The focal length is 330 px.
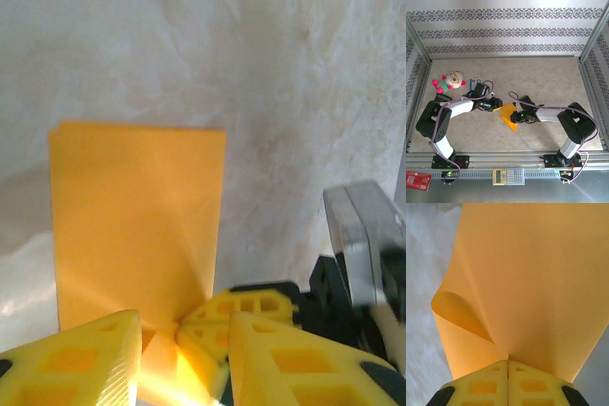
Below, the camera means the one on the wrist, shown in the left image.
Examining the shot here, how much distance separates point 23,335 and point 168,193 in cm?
8.5

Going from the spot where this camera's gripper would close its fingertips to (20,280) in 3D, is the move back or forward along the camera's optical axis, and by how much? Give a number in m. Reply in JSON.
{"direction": "forward", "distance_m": 0.020}

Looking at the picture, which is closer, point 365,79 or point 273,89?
point 273,89

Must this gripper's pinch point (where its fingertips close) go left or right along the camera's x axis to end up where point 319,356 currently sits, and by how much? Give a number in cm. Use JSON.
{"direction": "right", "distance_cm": 2.9}

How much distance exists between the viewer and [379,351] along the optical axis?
0.514 ft

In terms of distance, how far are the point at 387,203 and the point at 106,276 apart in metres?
0.121

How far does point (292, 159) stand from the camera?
0.257 m

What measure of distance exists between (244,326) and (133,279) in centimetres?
8.6

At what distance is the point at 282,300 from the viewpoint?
0.181 m

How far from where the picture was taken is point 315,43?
0.824ft

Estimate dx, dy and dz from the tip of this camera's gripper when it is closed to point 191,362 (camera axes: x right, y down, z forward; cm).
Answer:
(-0.1, 5.2, 8.5)

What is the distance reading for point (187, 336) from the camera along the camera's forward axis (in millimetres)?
175

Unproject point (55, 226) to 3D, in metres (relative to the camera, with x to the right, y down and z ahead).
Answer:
(-0.055, 0.009, 0.119)

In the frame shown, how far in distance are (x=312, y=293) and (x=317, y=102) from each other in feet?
0.521

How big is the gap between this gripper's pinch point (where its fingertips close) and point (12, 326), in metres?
0.067

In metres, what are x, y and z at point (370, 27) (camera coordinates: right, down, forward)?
(0.162, -0.171, 0.332)

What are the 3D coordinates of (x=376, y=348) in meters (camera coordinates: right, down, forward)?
(0.080, 0.067, 0.157)

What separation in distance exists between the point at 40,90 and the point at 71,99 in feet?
0.037

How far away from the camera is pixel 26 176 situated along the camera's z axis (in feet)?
0.355

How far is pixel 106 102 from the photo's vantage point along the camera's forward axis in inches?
4.97

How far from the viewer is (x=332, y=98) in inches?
11.63

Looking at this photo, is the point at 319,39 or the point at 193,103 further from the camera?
the point at 319,39

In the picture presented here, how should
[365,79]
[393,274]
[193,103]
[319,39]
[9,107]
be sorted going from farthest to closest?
[365,79] > [319,39] > [193,103] > [393,274] > [9,107]

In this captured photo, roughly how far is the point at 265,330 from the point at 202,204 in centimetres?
10.9

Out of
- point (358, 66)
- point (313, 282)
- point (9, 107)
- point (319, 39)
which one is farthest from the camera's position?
point (358, 66)

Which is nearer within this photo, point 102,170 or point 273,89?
point 102,170

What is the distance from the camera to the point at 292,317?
0.561 feet
